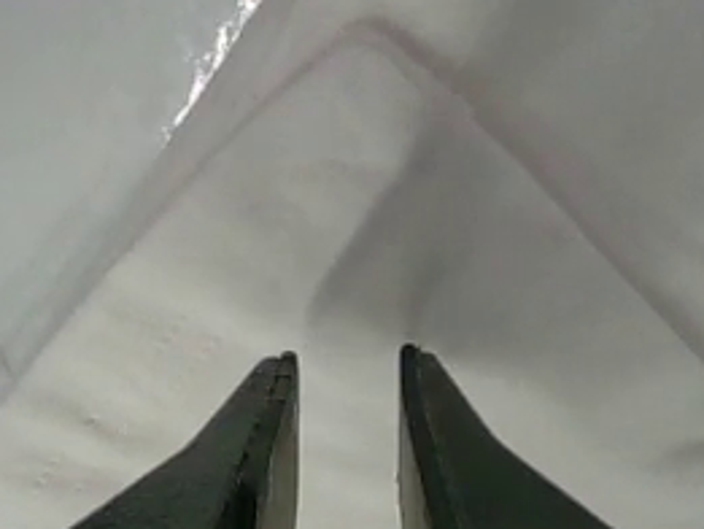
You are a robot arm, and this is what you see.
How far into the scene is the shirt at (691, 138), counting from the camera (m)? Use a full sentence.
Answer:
In camera coordinates, the shirt at (691, 138) has a depth of 0.141 m.
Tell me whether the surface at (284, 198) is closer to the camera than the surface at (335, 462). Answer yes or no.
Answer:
Yes.
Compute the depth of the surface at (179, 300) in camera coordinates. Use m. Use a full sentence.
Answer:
Looking through the camera, the surface at (179, 300) is about 0.174 m away.
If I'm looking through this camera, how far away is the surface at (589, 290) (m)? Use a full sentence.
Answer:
The surface at (589, 290) appears at a camera distance of 0.156 m.
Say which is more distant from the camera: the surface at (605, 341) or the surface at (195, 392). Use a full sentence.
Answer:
Between the surface at (195, 392) and the surface at (605, 341), the one that lies farther from the camera is the surface at (195, 392).
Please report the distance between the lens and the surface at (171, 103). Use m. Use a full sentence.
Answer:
The estimated depth of the surface at (171, 103) from the camera is 0.156 m.
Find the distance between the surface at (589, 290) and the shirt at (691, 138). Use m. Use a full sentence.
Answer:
The distance separating the surface at (589, 290) and the shirt at (691, 138) is roughly 0.028 m.
